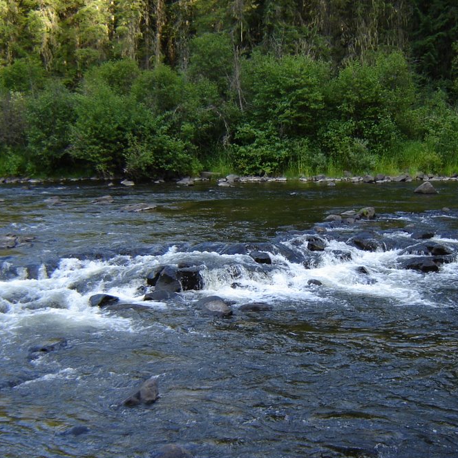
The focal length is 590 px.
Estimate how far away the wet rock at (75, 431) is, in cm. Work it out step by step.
Edges: (60, 434), (89, 429)
Actual size ≈ 33.1 cm
Size in pixels = sqrt((89 - 60)^2 + (434 - 429)^2) = 29 px
Distance = focal length * actual size / size in pixels = 590 * 33.1 / 29 = 673.4 cm
